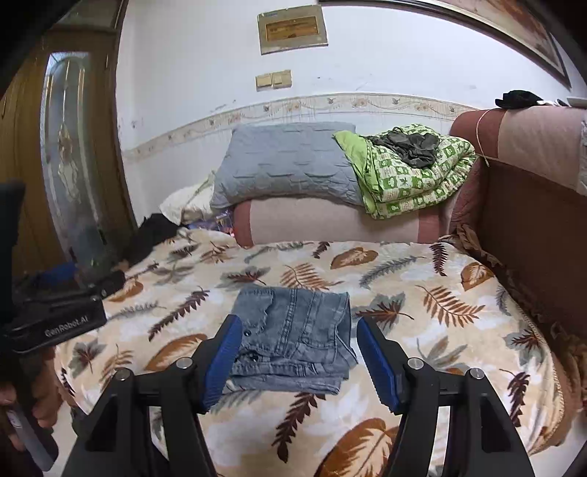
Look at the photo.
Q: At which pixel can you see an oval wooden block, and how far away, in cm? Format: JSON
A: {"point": null, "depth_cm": null}
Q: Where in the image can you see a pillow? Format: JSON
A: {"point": [286, 161]}
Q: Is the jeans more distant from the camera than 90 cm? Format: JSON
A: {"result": false}
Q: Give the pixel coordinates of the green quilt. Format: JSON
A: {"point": [410, 172]}
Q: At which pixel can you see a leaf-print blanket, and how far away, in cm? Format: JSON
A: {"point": [421, 264], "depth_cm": 60.1}
